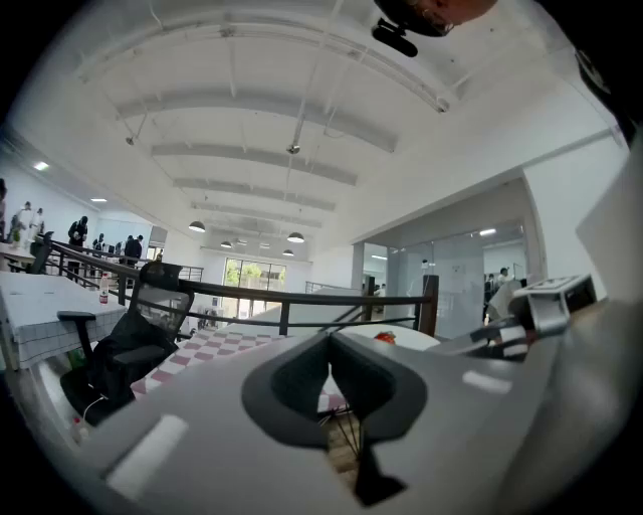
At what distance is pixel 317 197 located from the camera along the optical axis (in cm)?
443.1

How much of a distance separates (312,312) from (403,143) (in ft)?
10.87

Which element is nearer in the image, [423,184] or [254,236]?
[423,184]

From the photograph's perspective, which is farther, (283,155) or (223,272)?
(223,272)

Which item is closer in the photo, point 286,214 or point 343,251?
point 343,251

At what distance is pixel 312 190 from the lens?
4.11 metres

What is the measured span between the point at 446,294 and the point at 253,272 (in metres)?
6.24

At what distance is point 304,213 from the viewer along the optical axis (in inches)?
206.06

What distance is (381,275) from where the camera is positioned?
4810 mm

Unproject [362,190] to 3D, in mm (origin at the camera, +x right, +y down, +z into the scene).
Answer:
(898, -1592, 3354)

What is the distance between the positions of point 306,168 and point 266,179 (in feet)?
4.15

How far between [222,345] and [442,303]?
4.24m

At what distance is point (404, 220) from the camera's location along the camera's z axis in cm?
222.3

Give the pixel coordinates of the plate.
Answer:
(412, 340)

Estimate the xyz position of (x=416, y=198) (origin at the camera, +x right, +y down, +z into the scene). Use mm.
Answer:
(1279, -823, 1838)

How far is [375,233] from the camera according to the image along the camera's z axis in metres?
2.95

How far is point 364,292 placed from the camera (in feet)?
9.50

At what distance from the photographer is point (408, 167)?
198.1 centimetres
